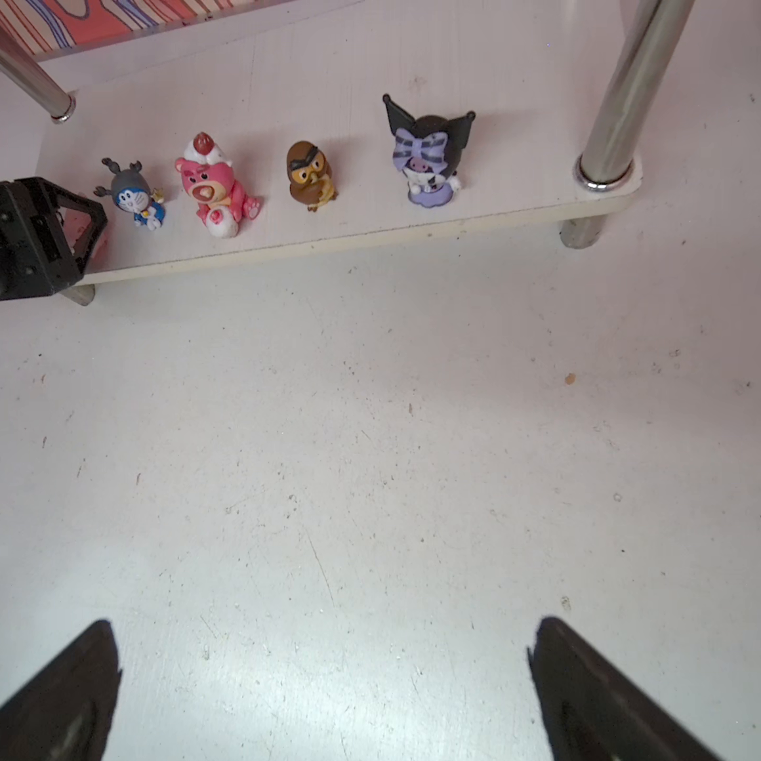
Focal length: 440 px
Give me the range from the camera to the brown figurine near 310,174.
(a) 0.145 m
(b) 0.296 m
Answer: b
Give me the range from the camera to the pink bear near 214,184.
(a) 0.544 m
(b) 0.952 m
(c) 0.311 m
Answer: c
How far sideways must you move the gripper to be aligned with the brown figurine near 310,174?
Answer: 0.010 m to the left
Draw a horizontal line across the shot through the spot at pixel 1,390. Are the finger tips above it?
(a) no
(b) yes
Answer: a
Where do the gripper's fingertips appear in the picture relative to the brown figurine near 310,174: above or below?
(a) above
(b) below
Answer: b
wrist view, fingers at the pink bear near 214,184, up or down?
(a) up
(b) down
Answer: a
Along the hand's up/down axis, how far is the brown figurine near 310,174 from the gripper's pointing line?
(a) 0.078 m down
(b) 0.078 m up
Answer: b
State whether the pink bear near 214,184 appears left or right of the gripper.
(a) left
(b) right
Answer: a
